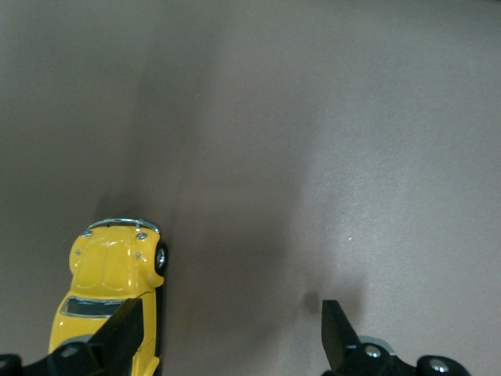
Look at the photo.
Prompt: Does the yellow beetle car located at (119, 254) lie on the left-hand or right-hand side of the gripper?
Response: Pretty sure it's left.

